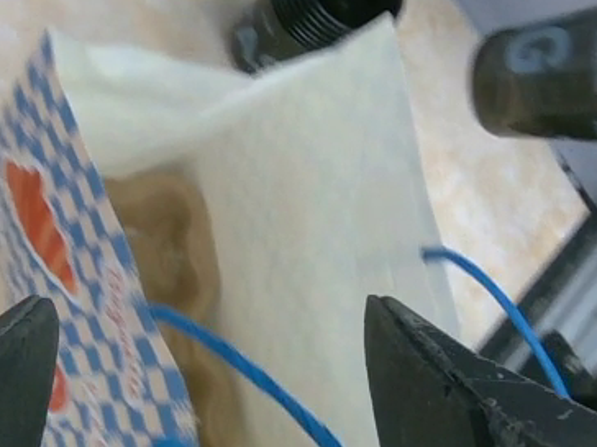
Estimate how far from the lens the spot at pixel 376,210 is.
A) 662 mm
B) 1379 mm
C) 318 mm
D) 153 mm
C) 318 mm
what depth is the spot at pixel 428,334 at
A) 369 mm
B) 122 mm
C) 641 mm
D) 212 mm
B) 122 mm
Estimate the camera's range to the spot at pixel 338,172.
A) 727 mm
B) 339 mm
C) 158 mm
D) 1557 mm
B) 339 mm
